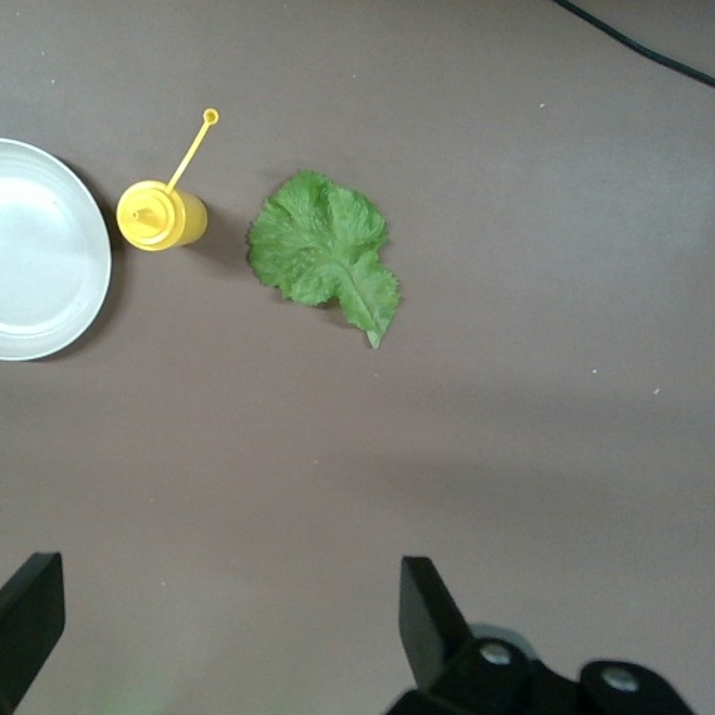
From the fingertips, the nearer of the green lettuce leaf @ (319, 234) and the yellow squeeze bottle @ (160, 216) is the yellow squeeze bottle.
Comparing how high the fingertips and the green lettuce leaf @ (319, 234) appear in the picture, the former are lower.
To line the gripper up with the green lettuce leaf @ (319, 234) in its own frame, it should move 54 mm right and 130 mm up.
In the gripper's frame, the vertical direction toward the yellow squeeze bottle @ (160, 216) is up.
